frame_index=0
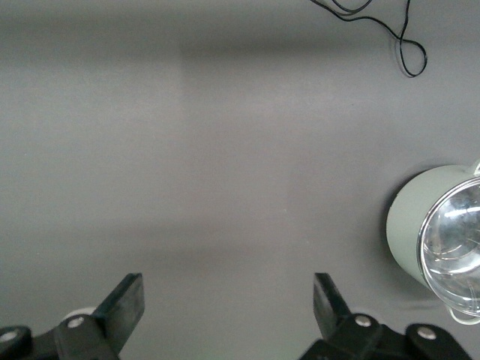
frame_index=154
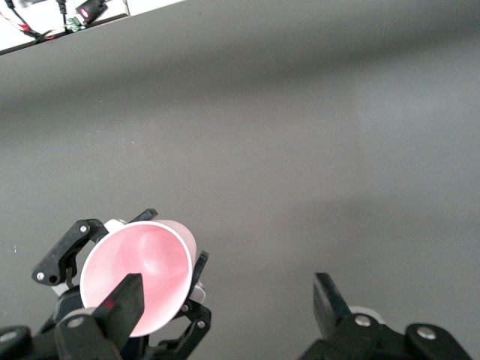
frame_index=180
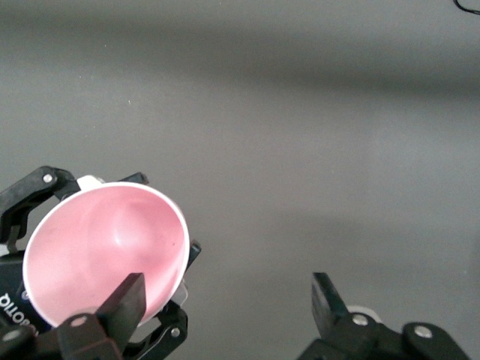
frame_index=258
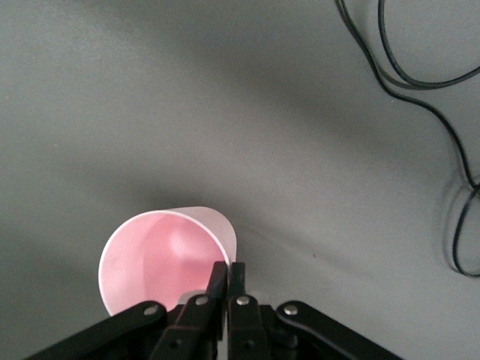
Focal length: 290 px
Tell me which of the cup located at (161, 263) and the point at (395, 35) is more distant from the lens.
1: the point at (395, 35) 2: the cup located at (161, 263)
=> 1
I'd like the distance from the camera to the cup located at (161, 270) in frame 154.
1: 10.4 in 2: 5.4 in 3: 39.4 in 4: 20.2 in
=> 1
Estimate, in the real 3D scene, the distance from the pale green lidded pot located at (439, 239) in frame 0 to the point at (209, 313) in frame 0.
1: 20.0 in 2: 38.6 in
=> 1
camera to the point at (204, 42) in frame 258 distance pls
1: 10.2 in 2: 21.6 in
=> 1
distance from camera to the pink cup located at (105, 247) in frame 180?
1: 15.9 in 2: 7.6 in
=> 2
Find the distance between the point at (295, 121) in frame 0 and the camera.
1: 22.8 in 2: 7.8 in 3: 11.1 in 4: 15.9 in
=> 1
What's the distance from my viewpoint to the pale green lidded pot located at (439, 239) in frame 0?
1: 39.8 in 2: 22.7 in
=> 2
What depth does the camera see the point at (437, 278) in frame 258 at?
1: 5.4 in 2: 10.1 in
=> 2
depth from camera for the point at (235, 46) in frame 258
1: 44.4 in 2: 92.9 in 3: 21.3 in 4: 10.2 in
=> 4
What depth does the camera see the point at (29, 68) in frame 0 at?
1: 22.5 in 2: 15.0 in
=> 1
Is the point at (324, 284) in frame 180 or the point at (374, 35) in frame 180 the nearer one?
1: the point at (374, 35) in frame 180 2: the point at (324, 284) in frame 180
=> 2
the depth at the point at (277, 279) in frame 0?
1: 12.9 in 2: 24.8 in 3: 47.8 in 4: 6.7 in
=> 2
